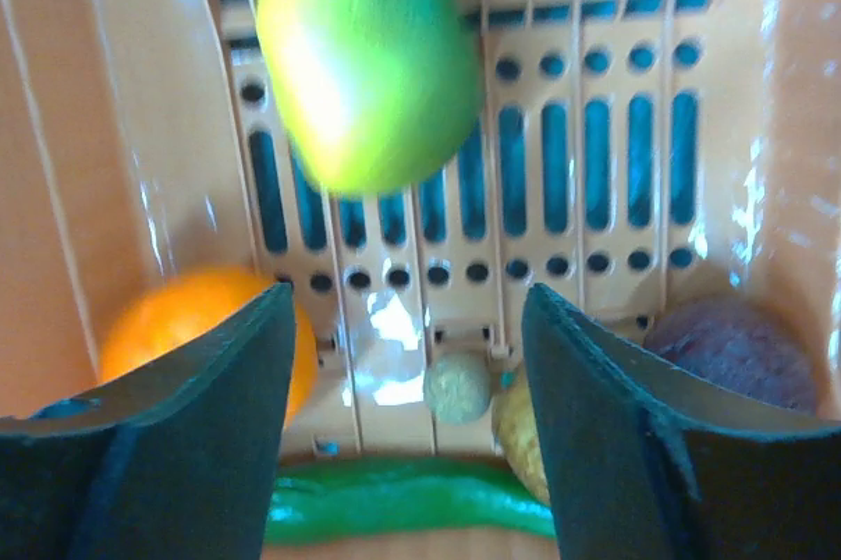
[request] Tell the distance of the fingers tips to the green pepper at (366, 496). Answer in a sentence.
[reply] Measured at the fingertips, my distance to the green pepper at (366, 496) is 5.0 inches.
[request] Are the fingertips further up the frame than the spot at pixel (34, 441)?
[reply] Yes.
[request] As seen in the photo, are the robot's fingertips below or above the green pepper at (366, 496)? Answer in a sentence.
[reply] The robot's fingertips appear above the green pepper at (366, 496) in the photo.
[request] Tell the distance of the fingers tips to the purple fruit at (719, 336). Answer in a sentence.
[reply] Measured at the fingertips, my distance to the purple fruit at (719, 336) is 4.5 inches.
